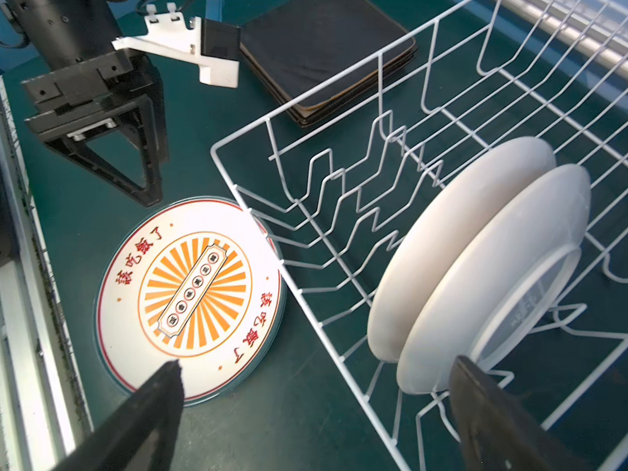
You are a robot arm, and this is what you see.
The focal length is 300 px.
greater camera distance (the surface at (357, 131), the surface at (495, 341)) - the surface at (357, 131)
measured depth of the surface at (386, 133) - 16 inches
distance from camera to the surface at (396, 323) - 8 inches
the surface at (48, 430) z-depth - 12 inches
spatial distance the surface at (188, 389) to the surface at (495, 341) - 11 inches
the surface at (253, 401) z distance from camera - 12 inches
the surface at (188, 389) range from camera - 12 inches
